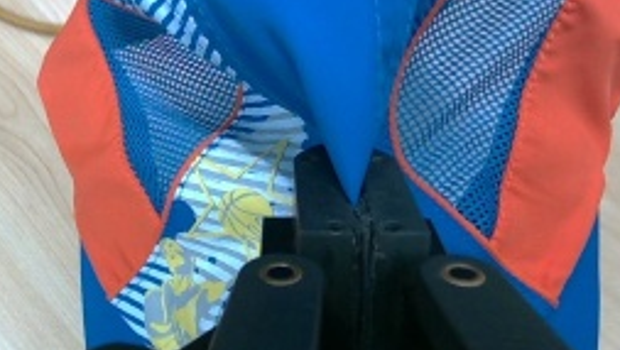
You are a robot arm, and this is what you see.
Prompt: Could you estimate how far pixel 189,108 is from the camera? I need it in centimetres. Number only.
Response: 12.1

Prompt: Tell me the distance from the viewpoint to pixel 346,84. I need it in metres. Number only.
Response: 0.094

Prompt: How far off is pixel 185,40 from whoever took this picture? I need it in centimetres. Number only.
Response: 11.2

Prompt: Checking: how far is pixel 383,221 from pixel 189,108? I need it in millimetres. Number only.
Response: 59

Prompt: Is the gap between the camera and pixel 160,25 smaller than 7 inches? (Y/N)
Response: Y

